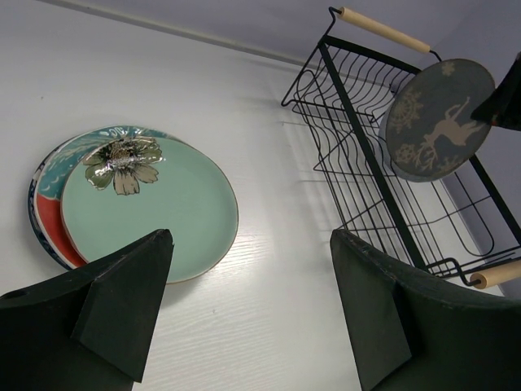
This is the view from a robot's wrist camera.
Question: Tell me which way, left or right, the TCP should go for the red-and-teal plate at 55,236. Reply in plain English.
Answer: Aligning the TCP with the red-and-teal plate at 55,236 requires a shift to the left.

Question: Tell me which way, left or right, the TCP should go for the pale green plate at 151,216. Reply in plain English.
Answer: Aligning the TCP with the pale green plate at 151,216 requires a shift to the left.

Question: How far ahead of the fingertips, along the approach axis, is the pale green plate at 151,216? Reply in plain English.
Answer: Along where the gripper points, the separation between its tips and the pale green plate at 151,216 is 5.2 in.

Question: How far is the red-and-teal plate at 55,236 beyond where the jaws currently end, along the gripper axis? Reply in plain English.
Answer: Along the gripper's pointing direction, the red-and-teal plate at 55,236 lies ahead of the fingertips by 3.3 in.

